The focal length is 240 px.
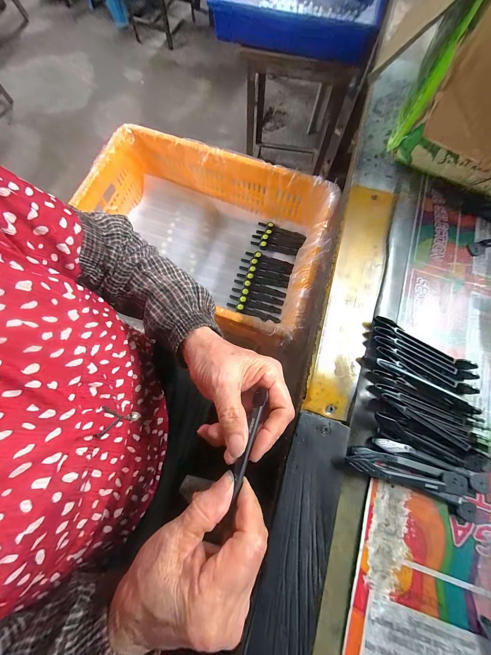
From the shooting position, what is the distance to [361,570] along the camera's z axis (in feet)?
0.657

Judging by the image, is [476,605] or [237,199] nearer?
[476,605]

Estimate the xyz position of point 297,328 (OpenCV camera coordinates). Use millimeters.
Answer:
(86, 2, 397)

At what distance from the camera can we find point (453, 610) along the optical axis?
7.70 inches

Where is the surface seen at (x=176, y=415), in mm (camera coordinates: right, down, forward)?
(-117, 148, 401)

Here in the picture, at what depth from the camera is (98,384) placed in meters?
0.225

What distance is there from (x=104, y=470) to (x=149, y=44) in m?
2.640

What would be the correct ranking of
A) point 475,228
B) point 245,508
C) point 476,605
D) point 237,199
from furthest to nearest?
point 237,199 → point 475,228 → point 476,605 → point 245,508

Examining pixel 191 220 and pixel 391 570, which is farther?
pixel 191 220

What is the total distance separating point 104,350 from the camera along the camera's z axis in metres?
0.241

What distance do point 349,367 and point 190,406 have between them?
273mm

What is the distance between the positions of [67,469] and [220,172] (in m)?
0.594

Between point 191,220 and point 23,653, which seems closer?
point 23,653

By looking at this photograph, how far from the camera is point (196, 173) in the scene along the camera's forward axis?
0.581 m

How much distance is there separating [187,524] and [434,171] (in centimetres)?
46.4

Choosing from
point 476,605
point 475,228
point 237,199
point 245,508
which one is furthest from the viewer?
point 237,199

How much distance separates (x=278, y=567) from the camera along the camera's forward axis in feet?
0.647

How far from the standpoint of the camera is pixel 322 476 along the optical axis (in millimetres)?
211

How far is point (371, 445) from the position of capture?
0.718ft

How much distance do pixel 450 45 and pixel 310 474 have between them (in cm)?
42.8

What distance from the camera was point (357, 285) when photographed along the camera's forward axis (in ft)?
0.890

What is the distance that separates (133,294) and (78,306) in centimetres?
6.8

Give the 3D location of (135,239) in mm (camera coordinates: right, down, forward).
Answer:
(-145, -115, 314)
